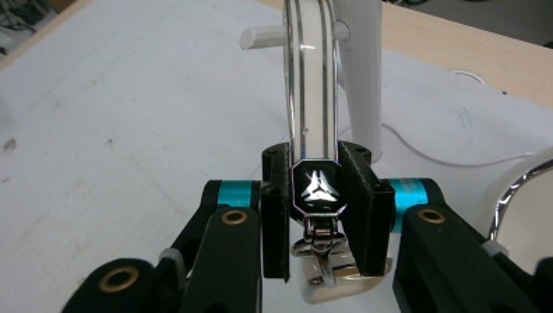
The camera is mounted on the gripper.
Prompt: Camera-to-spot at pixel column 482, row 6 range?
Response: It's 1183 mm away.

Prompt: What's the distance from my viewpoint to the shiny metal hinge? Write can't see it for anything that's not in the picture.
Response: Depth: 96 mm.

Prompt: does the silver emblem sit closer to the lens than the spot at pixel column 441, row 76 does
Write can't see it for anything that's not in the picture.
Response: yes

